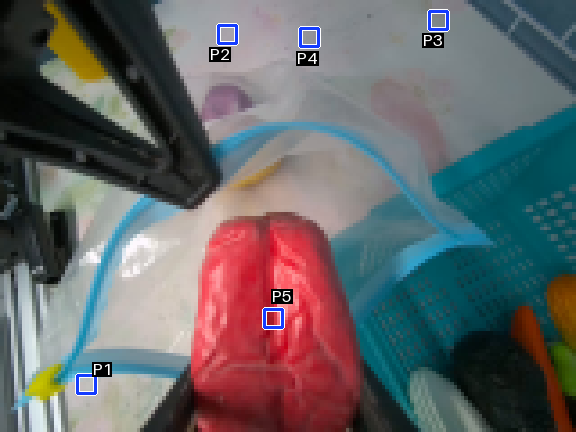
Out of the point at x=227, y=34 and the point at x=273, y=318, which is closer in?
The point at x=273, y=318, by the look of it.
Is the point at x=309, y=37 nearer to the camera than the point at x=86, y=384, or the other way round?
The point at x=86, y=384, it seems.
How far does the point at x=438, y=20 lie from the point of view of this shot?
15.3 inches.
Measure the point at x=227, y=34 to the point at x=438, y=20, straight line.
Best guess: 13.0 inches.
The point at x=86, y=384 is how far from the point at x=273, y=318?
Estimated: 13.6 inches.
